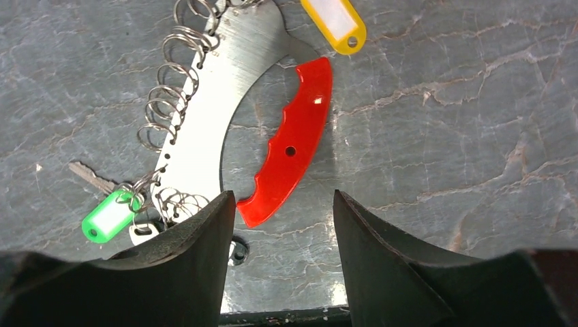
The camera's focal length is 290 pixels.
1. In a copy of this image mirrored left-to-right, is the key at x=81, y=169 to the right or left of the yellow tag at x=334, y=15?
right
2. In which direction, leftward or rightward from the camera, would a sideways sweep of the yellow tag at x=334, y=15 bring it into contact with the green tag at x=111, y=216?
leftward
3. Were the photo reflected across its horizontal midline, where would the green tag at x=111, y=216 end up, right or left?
left
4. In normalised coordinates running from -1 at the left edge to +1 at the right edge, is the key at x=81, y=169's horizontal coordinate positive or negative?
negative
